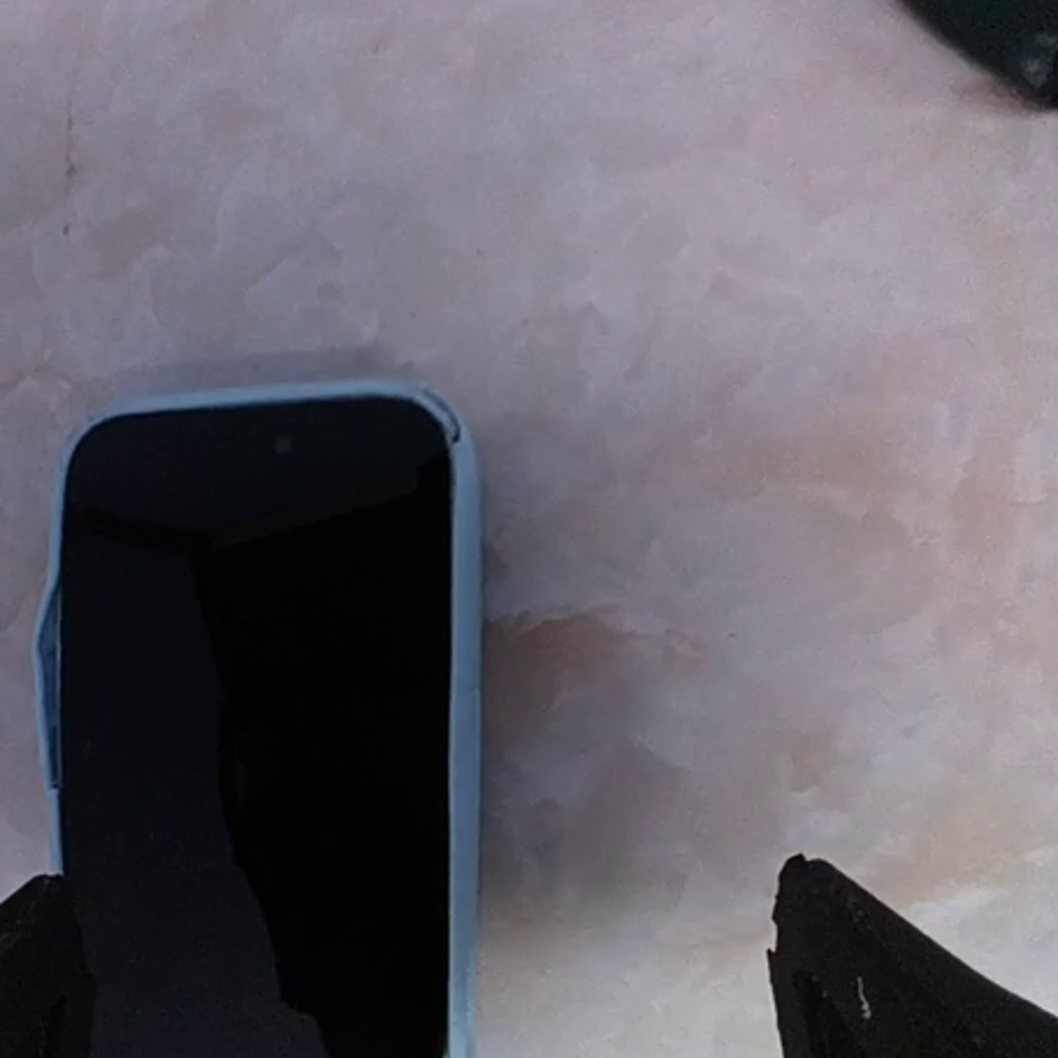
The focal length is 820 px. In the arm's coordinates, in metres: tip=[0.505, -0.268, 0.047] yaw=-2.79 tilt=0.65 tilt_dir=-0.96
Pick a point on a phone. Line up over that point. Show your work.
Phone: pixel (263, 622)
Spot straight below the gripper: (454, 880)
Error right in the image ~ -0.029 m
Error up in the image ~ 0.040 m
Image right, in the arm's axes = (cos(yaw), sin(yaw)) = (cos(-2.79), sin(-2.79)) = (-0.939, -0.344)
Image up, in the arm's axes = (-sin(yaw), cos(yaw)) = (0.344, -0.939)
Move = error right * image right + error up * image up = -0.029 * (-0.939, -0.344) + 0.040 * (0.344, -0.939) = (0.041, -0.028) m
Goal = tip + move = (0.505, -0.268) + (0.041, -0.028) = (0.546, -0.296) m
Distance to move = sqrt(0.041**2 + (-0.028)**2) = 0.050 m
Lined up before moving (within 0.02 m)? 0.050 >= 0.02, so no
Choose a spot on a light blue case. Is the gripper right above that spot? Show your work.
Light blue case: pixel (319, 390)
Spot straight below the gripper: (454, 880)
Error right in the image ~ -0.020 m
Error up in the image ~ 0.077 m
Image right, in the arm's axes = (cos(yaw), sin(yaw)) = (cos(-2.79), sin(-2.79)) = (-0.939, -0.344)
Image up, in the arm's axes = (-sin(yaw), cos(yaw)) = (0.344, -0.939)
Move = error right * image right + error up * image up = -0.020 * (-0.939, -0.344) + 0.077 * (0.344, -0.939) = (0.045, -0.065) m
Goal = tip + move = (0.505, -0.268) + (0.045, -0.065) = (0.550, -0.333) m
Distance to move = sqrt(0.045**2 + (-0.065)**2) = 0.079 m
Lined up (within 0.02 m)? 0.079 >= 0.02, so no
